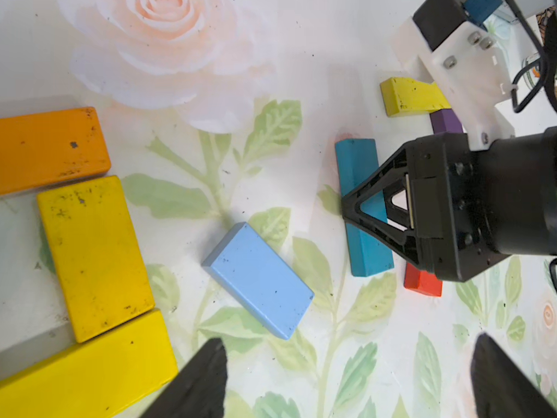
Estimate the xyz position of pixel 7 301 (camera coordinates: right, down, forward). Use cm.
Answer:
(-10.4, 3.2, 17.8)

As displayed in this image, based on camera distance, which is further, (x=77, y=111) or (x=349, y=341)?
(x=349, y=341)

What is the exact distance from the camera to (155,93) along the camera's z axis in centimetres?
21.0

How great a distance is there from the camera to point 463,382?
303 mm

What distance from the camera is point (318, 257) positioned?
0.25 metres

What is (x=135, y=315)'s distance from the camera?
0.18 m

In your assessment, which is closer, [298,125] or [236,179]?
[236,179]

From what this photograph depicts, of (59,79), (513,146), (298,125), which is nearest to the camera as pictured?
(513,146)

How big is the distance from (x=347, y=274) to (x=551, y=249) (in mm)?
132

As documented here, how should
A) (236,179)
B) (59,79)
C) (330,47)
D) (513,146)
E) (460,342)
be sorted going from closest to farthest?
(513,146)
(59,79)
(236,179)
(330,47)
(460,342)

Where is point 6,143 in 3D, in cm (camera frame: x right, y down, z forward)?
(-10.5, -2.6, 16.9)

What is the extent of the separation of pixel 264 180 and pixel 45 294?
112mm

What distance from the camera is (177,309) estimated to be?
8.16 inches

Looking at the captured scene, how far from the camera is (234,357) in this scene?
21.9 centimetres

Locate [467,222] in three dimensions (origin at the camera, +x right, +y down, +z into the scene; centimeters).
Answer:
(9.7, 0.7, 17.5)

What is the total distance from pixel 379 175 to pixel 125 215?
0.452 ft

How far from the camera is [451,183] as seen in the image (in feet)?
0.56

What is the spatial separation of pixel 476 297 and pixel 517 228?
0.603 feet

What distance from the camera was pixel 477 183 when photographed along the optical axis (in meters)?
0.18

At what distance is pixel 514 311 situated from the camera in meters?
0.35

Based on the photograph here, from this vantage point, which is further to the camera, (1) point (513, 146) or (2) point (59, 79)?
(2) point (59, 79)

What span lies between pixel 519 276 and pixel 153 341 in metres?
0.35

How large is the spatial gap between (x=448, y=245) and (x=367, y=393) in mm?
129
